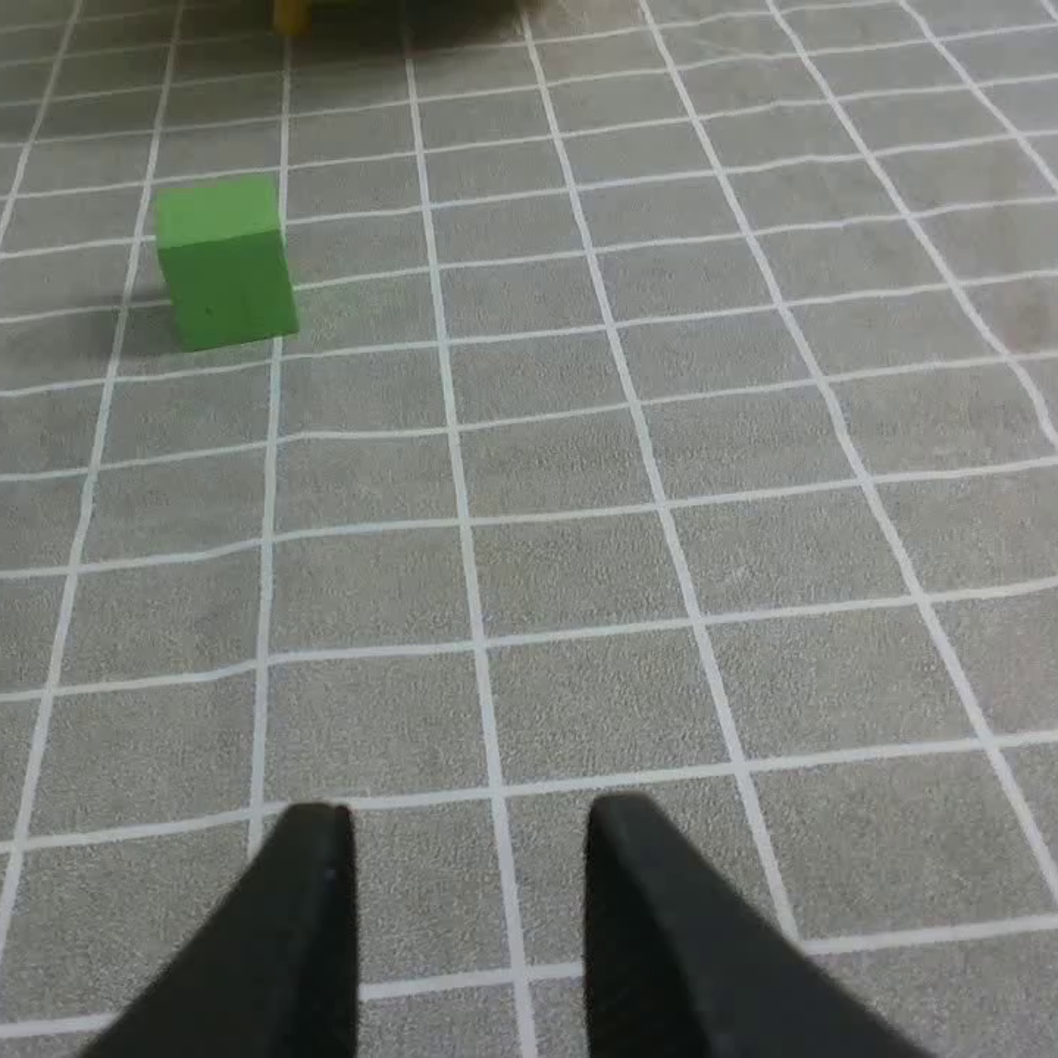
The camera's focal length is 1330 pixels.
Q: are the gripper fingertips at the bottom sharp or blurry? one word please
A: blurry
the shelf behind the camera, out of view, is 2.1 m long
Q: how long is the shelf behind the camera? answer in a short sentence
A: the shelf behind the camera is 2.1 m long.
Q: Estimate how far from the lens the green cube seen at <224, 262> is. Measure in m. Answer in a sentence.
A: In this image, the depth of the green cube seen at <224, 262> is roughly 0.385 m.
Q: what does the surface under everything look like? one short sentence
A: it's a grey surface with a grid of white lines on it.
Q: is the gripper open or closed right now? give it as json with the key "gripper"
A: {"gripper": "open"}
